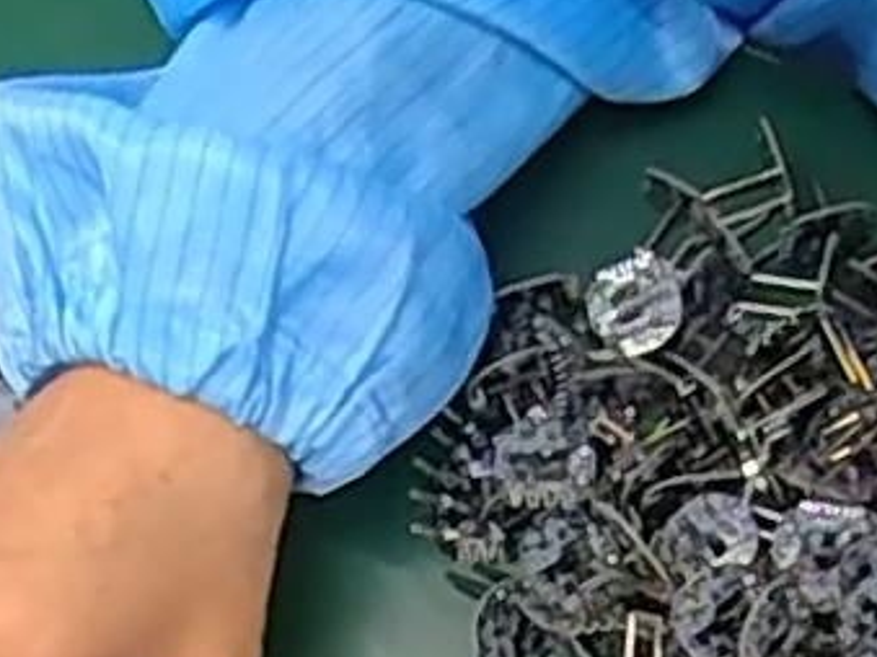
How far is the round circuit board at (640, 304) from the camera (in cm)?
37.0
